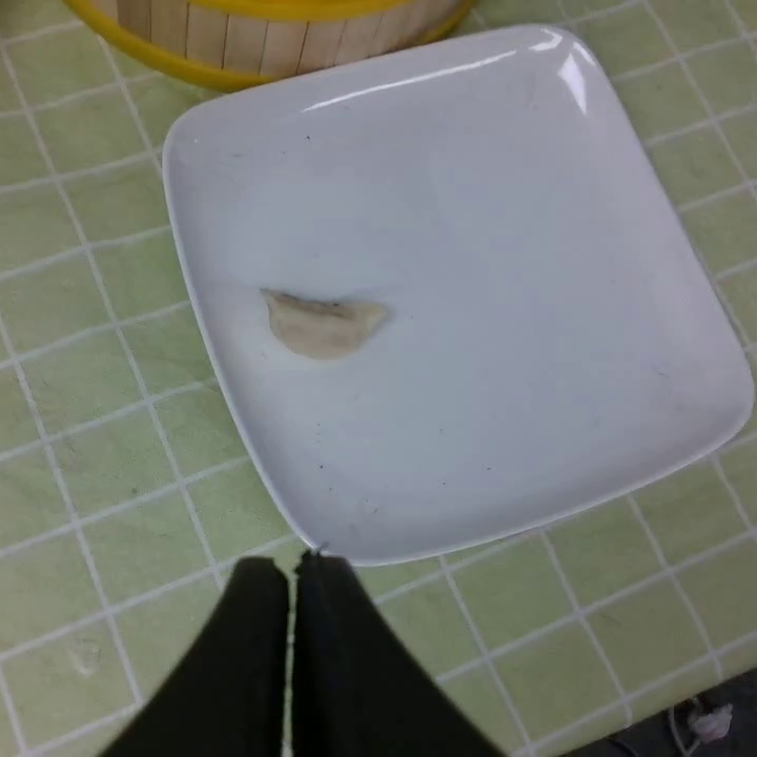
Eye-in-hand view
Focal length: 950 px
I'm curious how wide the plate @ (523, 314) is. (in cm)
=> 23.5
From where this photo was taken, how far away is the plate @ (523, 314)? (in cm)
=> 44.4
